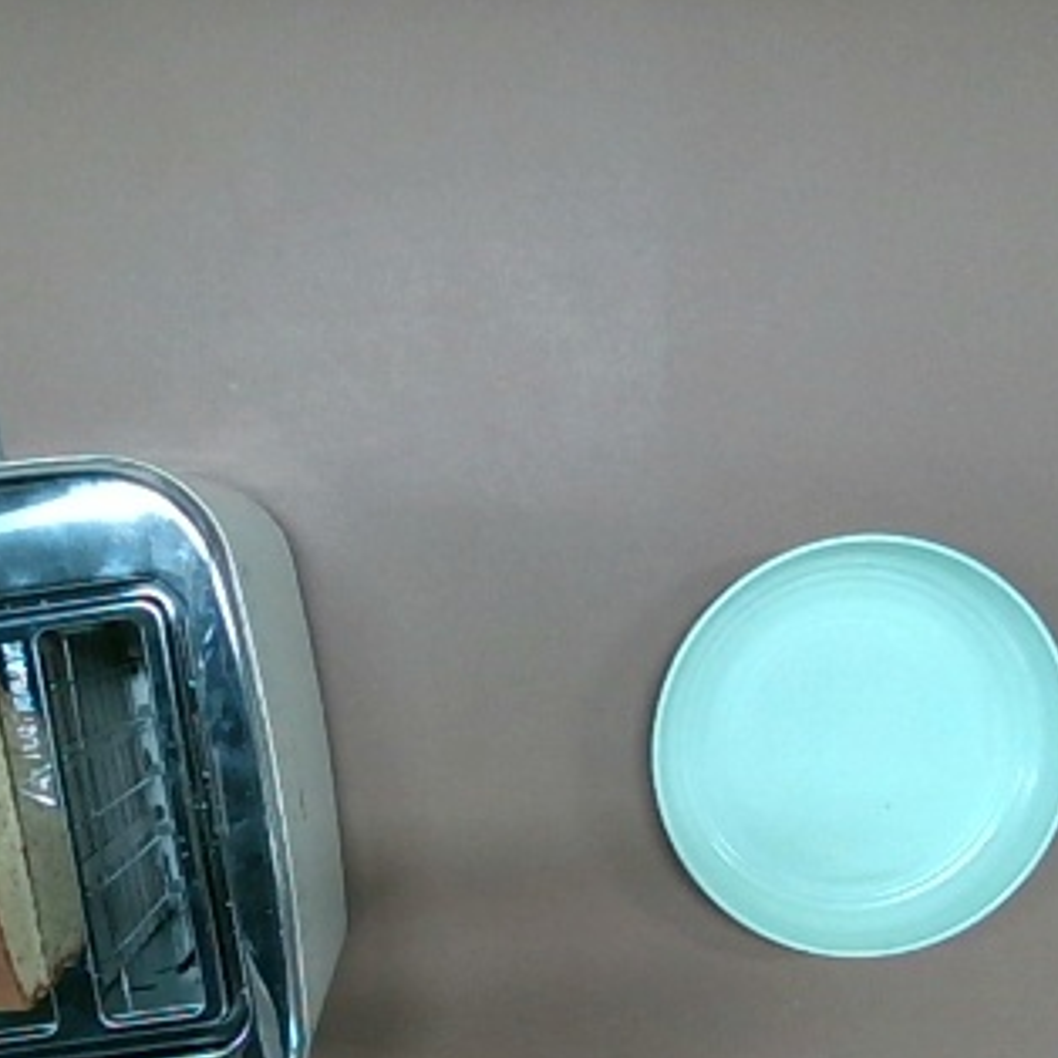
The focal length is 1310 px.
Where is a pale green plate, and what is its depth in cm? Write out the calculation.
Position in the image: (867, 729)
Edge pixels: (865, 537), (865, 955)
Apparent size = 955 - 537 = 418 px
Actual size ≈ 19.7 cm
Depth = focal length * actual size / apparent size = 1310 * 19.7 / 418 = 61.7 cm
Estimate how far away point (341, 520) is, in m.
0.61
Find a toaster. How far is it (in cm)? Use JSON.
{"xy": [126, 594], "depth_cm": 43.2}
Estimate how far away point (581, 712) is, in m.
0.62
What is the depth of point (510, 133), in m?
0.59
